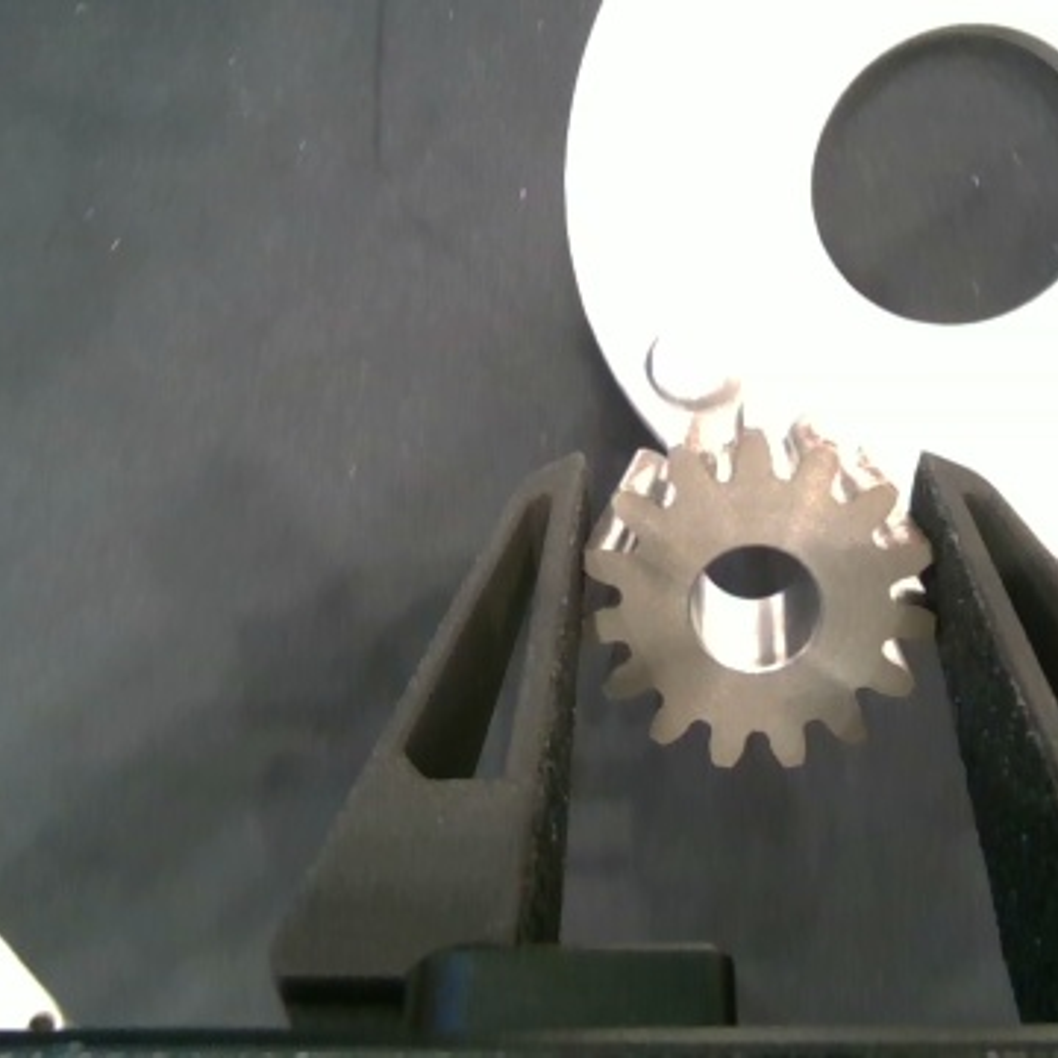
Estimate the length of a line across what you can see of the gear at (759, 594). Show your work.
Real size ~ 3.6 cm
Opposite edges: (751, 432), (767, 741)
Apparent size = sqrt((767 - 751)**2 + (741 - 432)**2) = 309 px
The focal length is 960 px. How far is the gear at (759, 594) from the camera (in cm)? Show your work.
Depth = focal length * real size / apparent size = 960 * 3.6 / 309 = 11.2 cm
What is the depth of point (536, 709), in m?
0.081
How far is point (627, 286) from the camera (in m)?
0.169
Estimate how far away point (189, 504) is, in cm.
19.8
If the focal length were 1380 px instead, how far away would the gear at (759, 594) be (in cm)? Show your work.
Depth = focal length * real size / apparent size = 1380 * 3.6 / 309 = 16.1 cm
